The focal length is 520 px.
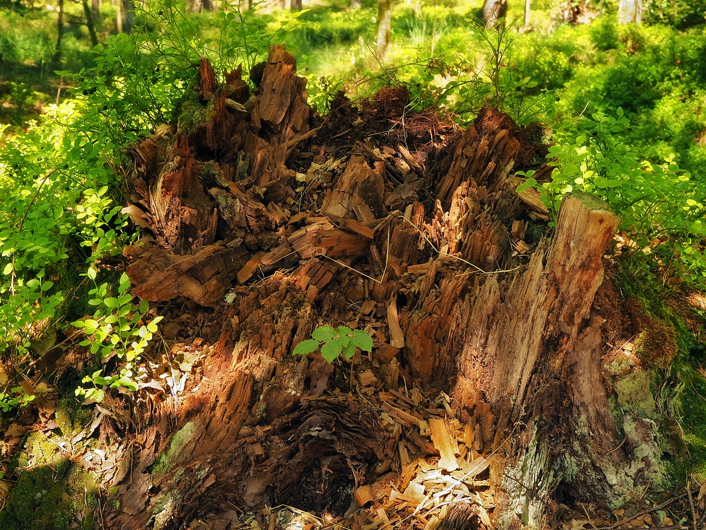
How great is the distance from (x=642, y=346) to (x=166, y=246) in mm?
2837

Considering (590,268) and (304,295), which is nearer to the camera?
(590,268)

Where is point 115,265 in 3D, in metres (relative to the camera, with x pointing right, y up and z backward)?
(-1.60, -0.01, -3.49)

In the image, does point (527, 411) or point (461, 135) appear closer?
point (527, 411)

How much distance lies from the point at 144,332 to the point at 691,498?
2.90 meters

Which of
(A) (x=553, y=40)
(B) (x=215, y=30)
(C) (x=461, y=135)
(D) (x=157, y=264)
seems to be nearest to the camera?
(D) (x=157, y=264)

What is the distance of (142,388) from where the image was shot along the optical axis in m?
3.00

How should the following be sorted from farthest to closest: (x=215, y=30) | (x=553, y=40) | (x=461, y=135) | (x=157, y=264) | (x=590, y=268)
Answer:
(x=215, y=30)
(x=553, y=40)
(x=461, y=135)
(x=157, y=264)
(x=590, y=268)

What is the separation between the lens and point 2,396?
2.99 meters

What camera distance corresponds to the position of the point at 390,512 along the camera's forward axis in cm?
259

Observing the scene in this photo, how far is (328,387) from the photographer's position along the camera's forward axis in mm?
2946

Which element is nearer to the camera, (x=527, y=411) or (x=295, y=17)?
(x=527, y=411)

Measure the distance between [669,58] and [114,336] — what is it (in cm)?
1058

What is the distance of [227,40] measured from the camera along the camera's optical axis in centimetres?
411

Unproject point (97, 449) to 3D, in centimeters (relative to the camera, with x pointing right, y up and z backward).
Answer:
(-146, -106, -298)

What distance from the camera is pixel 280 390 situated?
288 cm

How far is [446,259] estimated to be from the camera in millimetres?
3237

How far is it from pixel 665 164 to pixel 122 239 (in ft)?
13.7

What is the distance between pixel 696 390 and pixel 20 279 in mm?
4024

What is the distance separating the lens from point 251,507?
2732mm

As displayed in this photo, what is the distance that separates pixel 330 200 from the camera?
3.50 m

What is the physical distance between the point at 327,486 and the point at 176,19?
374cm

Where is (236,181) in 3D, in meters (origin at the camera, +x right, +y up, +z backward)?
(-0.81, 0.58, -3.60)
